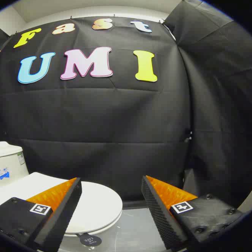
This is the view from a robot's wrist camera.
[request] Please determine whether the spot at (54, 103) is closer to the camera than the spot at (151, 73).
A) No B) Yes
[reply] B)
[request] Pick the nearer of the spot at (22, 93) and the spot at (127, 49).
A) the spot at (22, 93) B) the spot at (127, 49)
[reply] A)
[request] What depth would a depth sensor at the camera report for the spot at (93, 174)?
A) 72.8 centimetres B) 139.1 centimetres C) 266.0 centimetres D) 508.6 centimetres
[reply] A)
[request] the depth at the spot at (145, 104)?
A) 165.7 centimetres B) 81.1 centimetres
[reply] B)
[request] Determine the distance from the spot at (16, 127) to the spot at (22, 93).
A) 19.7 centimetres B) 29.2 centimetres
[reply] B)
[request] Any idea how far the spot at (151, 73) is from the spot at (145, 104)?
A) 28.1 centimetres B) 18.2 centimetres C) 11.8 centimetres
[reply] A)
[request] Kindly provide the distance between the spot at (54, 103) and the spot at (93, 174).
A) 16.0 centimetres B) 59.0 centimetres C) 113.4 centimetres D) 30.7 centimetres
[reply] B)
